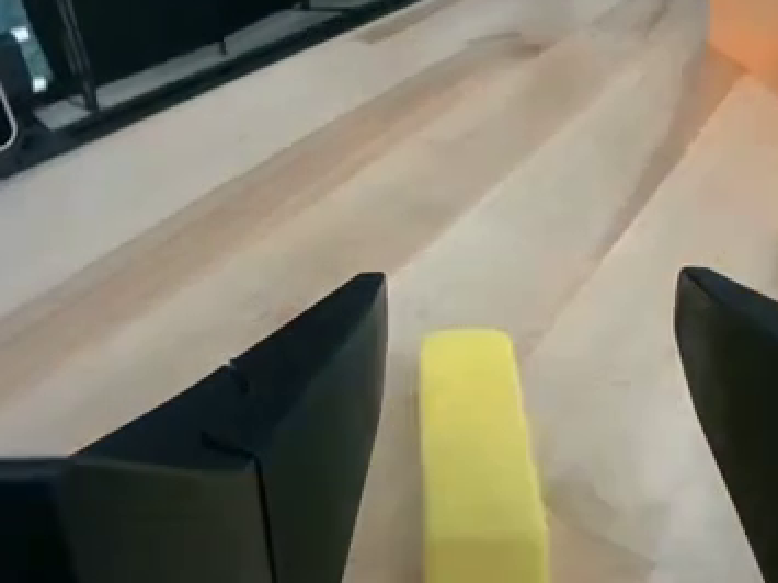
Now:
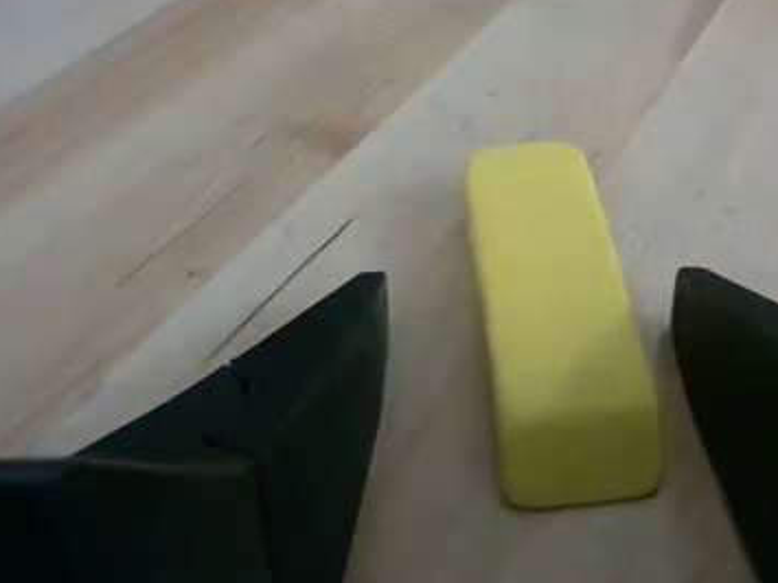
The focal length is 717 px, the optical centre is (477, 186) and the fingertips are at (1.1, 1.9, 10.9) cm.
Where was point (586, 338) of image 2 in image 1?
[497, 482]
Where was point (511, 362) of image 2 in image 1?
[438, 495]
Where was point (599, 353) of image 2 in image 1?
[506, 494]
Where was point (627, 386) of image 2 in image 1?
[525, 520]
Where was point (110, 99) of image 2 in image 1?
[145, 280]
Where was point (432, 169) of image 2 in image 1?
[393, 349]
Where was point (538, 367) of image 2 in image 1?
[457, 502]
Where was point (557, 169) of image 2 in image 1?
[489, 347]
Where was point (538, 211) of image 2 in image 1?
[469, 383]
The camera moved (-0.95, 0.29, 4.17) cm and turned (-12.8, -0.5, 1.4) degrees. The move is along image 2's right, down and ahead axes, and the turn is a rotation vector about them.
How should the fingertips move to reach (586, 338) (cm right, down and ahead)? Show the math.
Same point in image 1: (497, 482)
Lens distortion: small
Without the rotation = (497, 482) rotated by (12.8, 0.5, -1.4) degrees = (507, 307)
Shift in x = 507 - 586 = -79 px
Pixels from centre = 507 - 477 = 30 px
Depth = (focal length * move right - pixels from centre * move ahead) / shift = (717 * (-0.95) - 30 * 4.17) / (-79) = (-681.15 - 125.1) / (-79) = -806.25 / (-79) = 10.2 cm
Right of the camera = (x - centre x) * depth / focal length = (586 - 477) * 10.2 / 717 = 1.6 cm
Down from the camera = (y - centre y) * depth / focal length = (338 - 186) * 10.2 / 717 = 2.2 cm
From the fingertips = (right, down, depth) - fingertips = (1.6, 2.2, 10.2) - (1.1, 1.9, 10.9) = (0.5, 0.3, -0.7) cm
Would the fingertips close on that exact spot? yes
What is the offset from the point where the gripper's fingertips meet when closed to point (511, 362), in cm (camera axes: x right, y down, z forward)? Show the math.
Same point in image 1: (438, 495)
Lens distortion: small
Without the rotation = (438, 495) rotated by (12.8, 0.5, -1.4) degrees = (452, 320)
Shift in x = 452 - 511 = -59 px
Pixels from centre = 452 - 477 = -25 px
Depth = (focal length * move right - pixels from centre * move ahead) / shift = (717 * (-0.95) - (-25) * 4.17) / (-59) = (-681.15 - (-104.25)) / (-59) = -576.9 / (-59) = 9.8 cm
Right of the camera = (x - centre x) * depth / focal length = (511 - 477) * 9.8 / 717 = 0.5 cm
Down from the camera = (y - centre y) * depth / focal length = (362 - 186) * 9.8 / 717 = 2.4 cm
From the fingertips = (right, down, depth) - fingertips = (0.5, 2.4, 9.8) - (1.1, 1.9, 10.9) = (-0.6, 0.5, -1.1) cm
Would the fingertips close on that exact spot? yes
